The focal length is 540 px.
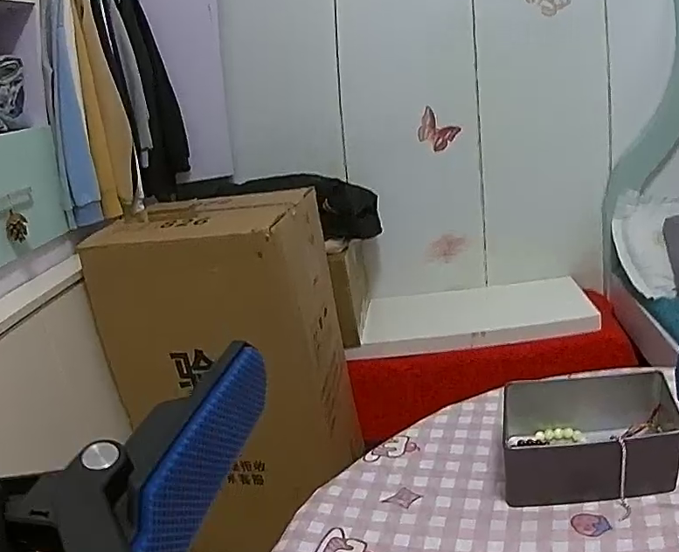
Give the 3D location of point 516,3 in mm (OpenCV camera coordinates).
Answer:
(471, -758, 1307)

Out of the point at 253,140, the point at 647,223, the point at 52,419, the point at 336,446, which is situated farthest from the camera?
the point at 253,140

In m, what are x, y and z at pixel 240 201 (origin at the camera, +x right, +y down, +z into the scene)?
(-0.217, -0.155, 1.158)

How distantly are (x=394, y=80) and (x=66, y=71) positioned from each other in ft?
2.91

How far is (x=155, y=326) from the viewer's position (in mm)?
998

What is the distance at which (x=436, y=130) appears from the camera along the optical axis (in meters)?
1.47

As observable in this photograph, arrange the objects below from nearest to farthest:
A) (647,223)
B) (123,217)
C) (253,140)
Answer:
(123,217)
(647,223)
(253,140)

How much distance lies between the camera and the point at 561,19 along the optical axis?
1.30 metres

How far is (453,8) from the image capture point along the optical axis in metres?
1.34

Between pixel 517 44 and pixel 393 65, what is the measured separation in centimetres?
35.8

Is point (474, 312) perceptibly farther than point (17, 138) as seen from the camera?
Yes

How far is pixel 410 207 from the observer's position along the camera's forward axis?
156.4 centimetres

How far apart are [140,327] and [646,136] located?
1417 mm

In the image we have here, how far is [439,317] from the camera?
4.787ft

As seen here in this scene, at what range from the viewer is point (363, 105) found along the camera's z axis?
1480mm

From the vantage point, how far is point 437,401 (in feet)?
4.45

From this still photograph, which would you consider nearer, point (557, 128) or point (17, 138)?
point (17, 138)

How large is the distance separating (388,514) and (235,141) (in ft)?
4.39

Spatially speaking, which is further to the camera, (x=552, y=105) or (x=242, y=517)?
(x=552, y=105)

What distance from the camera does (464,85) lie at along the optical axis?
141.5cm

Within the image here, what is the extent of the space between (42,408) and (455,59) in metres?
1.33

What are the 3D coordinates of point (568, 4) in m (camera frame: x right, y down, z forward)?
(0.621, -0.761, 1.280)

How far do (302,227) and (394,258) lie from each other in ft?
2.03
